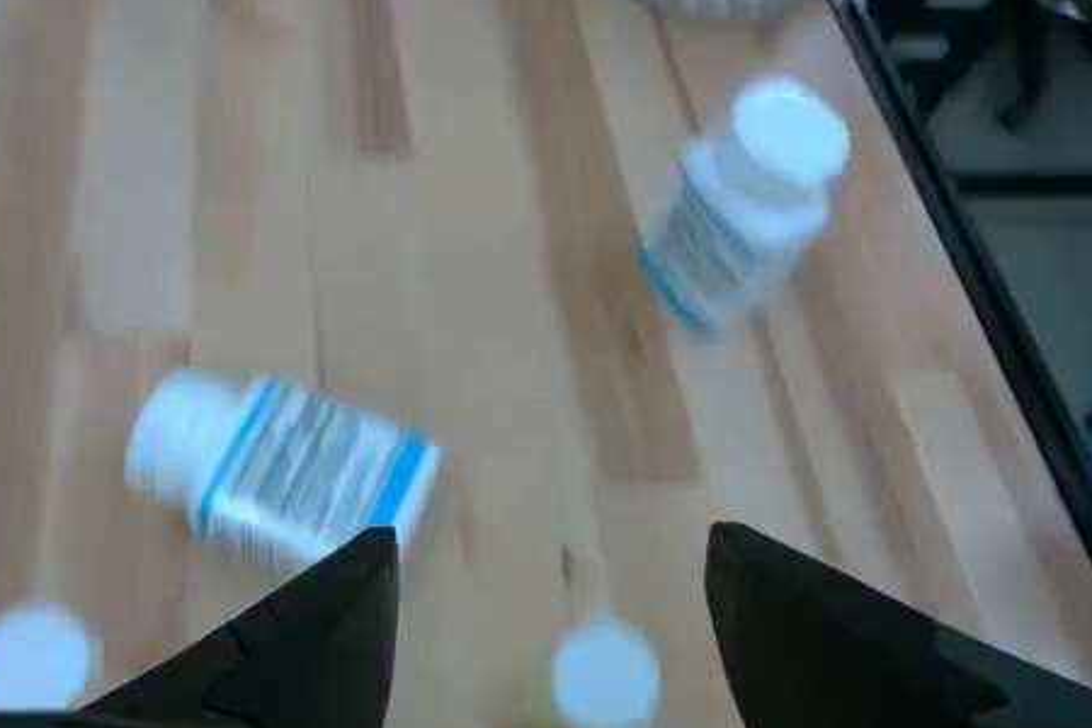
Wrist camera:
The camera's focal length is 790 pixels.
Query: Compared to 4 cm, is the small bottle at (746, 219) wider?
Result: yes
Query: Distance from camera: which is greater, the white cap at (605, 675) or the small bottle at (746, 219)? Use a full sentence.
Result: Of the white cap at (605, 675) and the small bottle at (746, 219), the one with the larger depth is the small bottle.
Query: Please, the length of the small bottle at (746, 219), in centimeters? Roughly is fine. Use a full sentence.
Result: Measured along its longest side, the small bottle at (746, 219) is about 9 cm.
